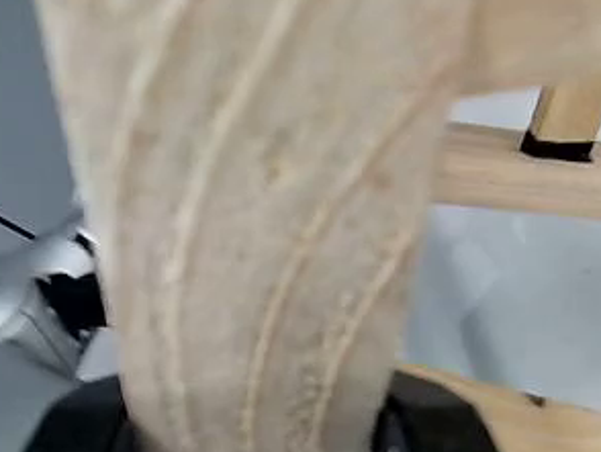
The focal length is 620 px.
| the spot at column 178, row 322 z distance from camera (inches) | 2.5 |
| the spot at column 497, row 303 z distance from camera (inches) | 18.2 |
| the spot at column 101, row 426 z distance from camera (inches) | 2.6 |
